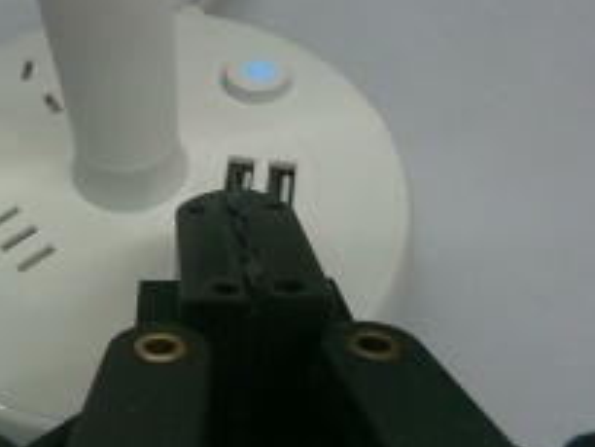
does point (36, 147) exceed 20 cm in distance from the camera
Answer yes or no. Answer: no
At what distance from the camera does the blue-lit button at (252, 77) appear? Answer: 15.2 cm
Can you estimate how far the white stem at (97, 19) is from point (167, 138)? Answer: 3.3 cm
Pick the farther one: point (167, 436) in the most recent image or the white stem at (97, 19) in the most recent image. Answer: the white stem at (97, 19) in the most recent image
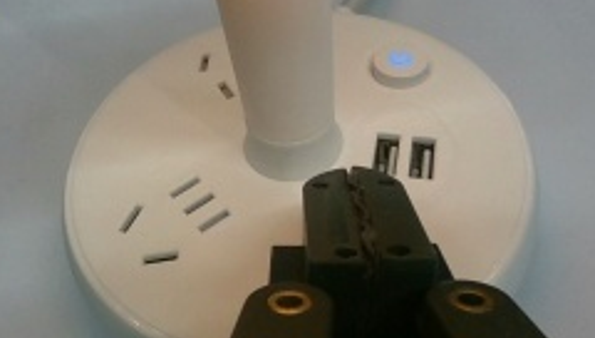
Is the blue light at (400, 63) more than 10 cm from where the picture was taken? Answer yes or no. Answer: yes
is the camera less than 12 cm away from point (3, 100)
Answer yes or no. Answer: no
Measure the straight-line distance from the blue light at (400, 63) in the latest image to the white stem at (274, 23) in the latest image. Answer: 6.0 cm
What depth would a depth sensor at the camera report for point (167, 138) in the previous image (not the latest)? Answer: 12.3 cm
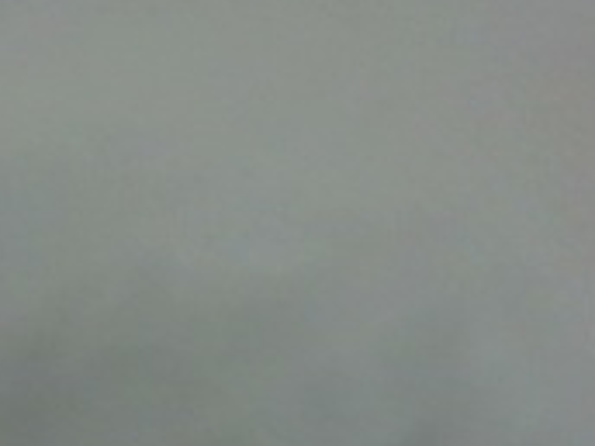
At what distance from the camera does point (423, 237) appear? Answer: 23.4 cm
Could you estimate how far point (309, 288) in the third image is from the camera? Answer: 21.5 cm
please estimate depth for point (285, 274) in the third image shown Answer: 21.6 cm
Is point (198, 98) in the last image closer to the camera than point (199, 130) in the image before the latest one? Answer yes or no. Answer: no
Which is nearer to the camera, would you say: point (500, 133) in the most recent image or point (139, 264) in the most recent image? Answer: point (139, 264) in the most recent image
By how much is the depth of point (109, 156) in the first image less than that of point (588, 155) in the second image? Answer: 4.9 cm
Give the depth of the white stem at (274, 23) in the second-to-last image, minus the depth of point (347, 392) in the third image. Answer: -9.8 cm
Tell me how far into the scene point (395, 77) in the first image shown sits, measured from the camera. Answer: 20.7 cm
